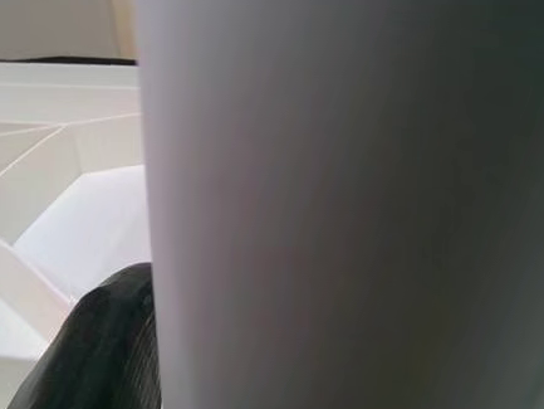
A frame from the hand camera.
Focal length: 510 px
1. Would the leg seen at (369, 228) be more than 10 cm from the camera in this shot?
no
2. How far off is the surface at (116, 321) from whoever took this picture?
From the look of it, the surface at (116, 321) is 6.5 cm from the camera.
3. How far is the surface at (449, 25) from me, looking through this camera?
In camera coordinates, the surface at (449, 25) has a depth of 4.3 cm.
4. The surface at (498, 402) from the leg seen at (369, 228), distance?
The distance from the surface at (498, 402) to the leg seen at (369, 228) is 2.8 cm.
5. How far from the camera would you say the surface at (318, 83) is?
From the look of it, the surface at (318, 83) is 4.6 cm from the camera.
6. the surface at (421, 130) further than 2 cm from cam
yes
7. Guess how far the surface at (413, 108) is from the lens.
Measured from the camera, the surface at (413, 108) is 4.5 cm away.
8. What's the distance between the surface at (116, 321) and the surface at (421, 130)?
The surface at (421, 130) lies at a distance from the surface at (116, 321) of about 4.4 cm.
